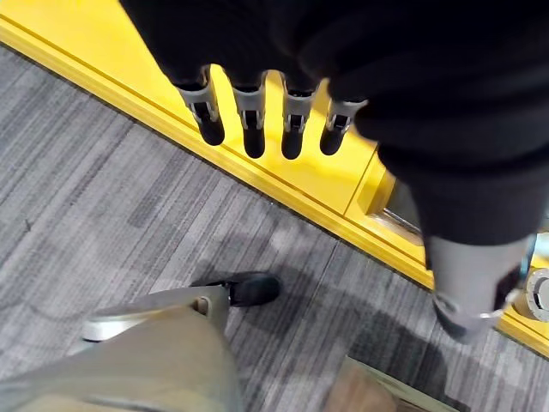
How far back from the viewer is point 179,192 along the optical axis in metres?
0.574

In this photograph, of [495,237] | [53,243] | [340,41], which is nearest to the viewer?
[340,41]

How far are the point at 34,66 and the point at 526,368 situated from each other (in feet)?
4.344

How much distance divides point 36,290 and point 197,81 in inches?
23.94

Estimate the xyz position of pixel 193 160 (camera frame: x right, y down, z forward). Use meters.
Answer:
(-0.193, -0.135, 0.588)

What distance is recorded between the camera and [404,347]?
60.7 centimetres

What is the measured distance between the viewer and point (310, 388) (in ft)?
1.868

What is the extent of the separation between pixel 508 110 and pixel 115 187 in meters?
0.632

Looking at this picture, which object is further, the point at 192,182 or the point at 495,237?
the point at 192,182

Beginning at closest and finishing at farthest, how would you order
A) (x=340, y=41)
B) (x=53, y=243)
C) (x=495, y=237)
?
(x=340, y=41), (x=495, y=237), (x=53, y=243)

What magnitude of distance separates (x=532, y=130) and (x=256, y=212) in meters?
0.544

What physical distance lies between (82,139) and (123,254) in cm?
25.6

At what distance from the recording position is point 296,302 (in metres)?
0.590

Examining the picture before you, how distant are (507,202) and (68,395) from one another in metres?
0.254

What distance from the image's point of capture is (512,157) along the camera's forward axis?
0.078 m

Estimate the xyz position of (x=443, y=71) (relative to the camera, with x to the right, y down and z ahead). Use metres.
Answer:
(0.041, -0.038, 0.068)

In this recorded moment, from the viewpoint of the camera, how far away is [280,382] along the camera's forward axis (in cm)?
56.2

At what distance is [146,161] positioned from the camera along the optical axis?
57.1cm

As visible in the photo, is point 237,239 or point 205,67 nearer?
point 205,67

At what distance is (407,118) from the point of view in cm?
8.2

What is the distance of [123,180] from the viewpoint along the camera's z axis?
559mm

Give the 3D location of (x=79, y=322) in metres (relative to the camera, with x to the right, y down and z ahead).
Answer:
(-0.391, 0.195, 0.518)
